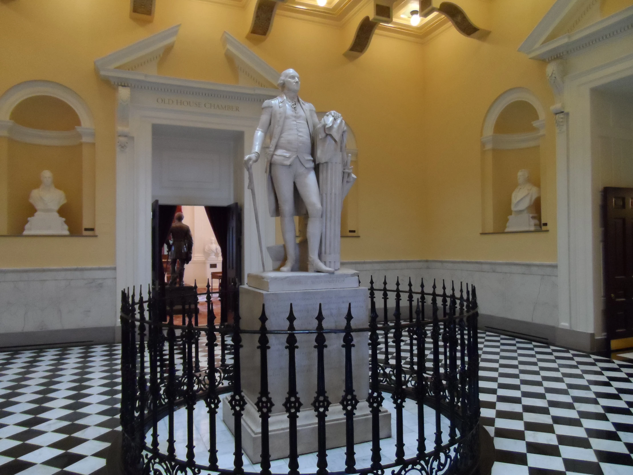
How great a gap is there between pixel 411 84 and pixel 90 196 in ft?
21.6

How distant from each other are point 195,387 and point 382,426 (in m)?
2.17

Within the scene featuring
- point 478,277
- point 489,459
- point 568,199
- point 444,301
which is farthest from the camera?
point 478,277

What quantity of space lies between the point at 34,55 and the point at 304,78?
14.5 ft

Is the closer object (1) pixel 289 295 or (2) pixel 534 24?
(1) pixel 289 295

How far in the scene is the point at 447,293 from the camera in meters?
10.2

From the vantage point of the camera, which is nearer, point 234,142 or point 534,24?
point 534,24

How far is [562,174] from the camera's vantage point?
6762 millimetres

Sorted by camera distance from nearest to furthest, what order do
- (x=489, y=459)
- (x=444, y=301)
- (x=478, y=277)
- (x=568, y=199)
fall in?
(x=489, y=459), (x=444, y=301), (x=568, y=199), (x=478, y=277)

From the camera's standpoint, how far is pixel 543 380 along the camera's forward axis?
5285mm

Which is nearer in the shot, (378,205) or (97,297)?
(97,297)

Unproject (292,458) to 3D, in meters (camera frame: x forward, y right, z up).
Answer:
(2.59, -0.13, -1.22)

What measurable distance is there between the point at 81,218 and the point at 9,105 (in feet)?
6.42

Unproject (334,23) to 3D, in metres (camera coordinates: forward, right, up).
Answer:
(9.16, 0.35, 4.18)

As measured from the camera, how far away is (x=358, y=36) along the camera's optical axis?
8.80 m

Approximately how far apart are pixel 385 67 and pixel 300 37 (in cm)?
188

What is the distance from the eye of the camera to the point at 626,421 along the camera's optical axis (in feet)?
13.4

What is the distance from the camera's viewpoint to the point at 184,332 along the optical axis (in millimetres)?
2965

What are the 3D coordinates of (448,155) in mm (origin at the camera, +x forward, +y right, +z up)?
(9297, 2608, 1634)

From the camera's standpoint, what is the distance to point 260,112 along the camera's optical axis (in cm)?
827

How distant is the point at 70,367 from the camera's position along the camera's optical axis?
5980 millimetres

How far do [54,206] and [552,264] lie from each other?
25.5 ft

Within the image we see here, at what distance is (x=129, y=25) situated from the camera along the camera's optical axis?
7.62 meters
